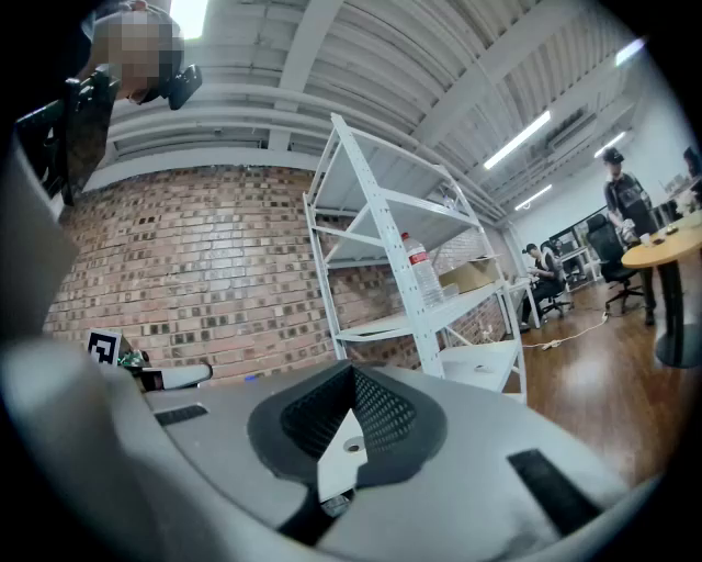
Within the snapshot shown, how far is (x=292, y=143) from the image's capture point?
147.5 cm

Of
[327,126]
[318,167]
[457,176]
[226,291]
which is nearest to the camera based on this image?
[226,291]

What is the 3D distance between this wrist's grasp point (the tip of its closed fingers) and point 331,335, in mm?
808

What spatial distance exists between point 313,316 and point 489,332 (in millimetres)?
2289

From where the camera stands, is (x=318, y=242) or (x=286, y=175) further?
(x=286, y=175)

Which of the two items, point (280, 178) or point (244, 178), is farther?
point (280, 178)

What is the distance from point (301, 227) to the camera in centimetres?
107.0

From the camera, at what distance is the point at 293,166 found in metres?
1.238

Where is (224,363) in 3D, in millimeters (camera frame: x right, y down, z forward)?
(-600, 412, 622)

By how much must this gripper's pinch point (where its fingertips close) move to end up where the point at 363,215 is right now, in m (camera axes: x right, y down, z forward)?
(0.057, -0.288, 0.505)

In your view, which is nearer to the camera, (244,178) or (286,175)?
(244,178)

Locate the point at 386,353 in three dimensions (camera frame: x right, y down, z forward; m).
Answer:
(0.237, 0.507, 1.022)

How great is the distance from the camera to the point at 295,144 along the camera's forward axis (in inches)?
59.82

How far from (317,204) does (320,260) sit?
42.3 centimetres

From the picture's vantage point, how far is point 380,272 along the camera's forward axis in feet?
4.050

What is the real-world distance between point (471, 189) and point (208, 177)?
3.813 meters

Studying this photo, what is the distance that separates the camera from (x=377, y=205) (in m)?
0.476

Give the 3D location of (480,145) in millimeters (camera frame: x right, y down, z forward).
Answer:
(2111, -2136, 1833)

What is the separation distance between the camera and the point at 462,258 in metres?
2.020

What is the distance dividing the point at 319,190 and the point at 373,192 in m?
0.617

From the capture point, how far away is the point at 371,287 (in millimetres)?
1151

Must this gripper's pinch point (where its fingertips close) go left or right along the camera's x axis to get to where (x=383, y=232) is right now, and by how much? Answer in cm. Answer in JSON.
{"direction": "right", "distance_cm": 10.0}

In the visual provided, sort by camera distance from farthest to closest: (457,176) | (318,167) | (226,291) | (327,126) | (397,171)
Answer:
(457,176) → (327,126) → (397,171) → (318,167) → (226,291)

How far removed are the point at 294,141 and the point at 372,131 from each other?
87.4 cm

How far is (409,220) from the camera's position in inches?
27.03

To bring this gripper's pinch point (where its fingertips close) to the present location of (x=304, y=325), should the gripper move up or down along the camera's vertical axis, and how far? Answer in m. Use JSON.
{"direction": "down", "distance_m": 0.210}

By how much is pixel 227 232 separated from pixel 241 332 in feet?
1.925
